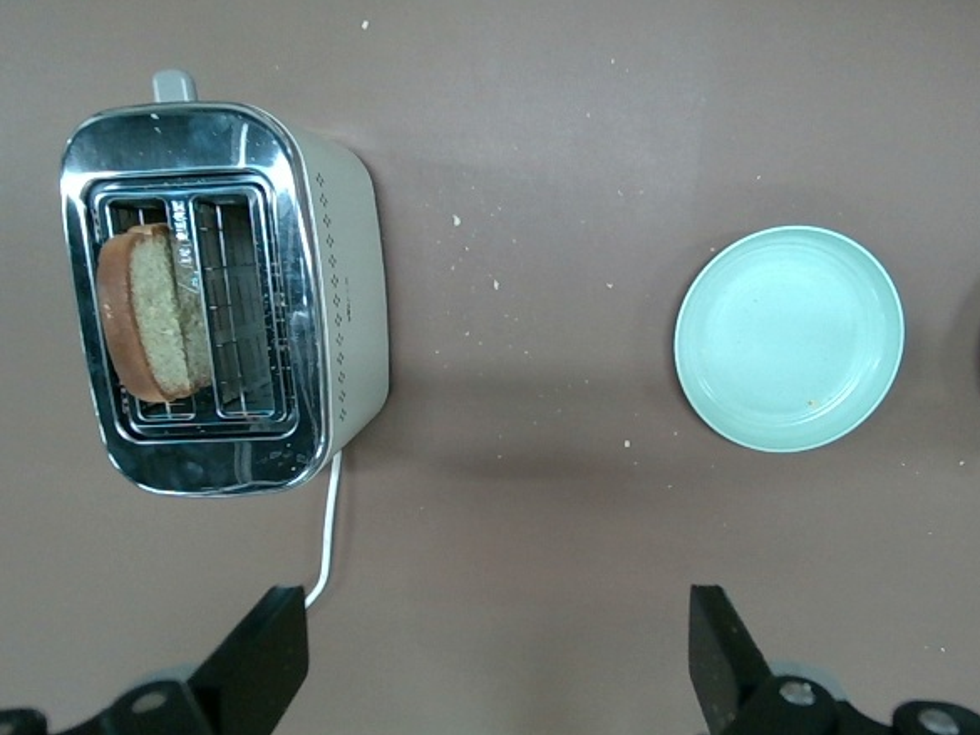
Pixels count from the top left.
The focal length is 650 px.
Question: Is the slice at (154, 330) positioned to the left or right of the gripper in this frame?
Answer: Pretty sure it's left.

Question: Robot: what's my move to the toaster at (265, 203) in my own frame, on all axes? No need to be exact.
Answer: 16cm left, 13cm up and 24cm forward in the gripper frame.

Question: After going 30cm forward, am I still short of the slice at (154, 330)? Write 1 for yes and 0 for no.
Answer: 0

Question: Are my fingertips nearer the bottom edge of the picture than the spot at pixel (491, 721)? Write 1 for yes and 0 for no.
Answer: 0.

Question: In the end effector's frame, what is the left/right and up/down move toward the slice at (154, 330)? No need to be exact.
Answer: The alignment correction needed for the slice at (154, 330) in the tool frame is 21cm left and 6cm up.

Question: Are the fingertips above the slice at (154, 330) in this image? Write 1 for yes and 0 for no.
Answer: 0.

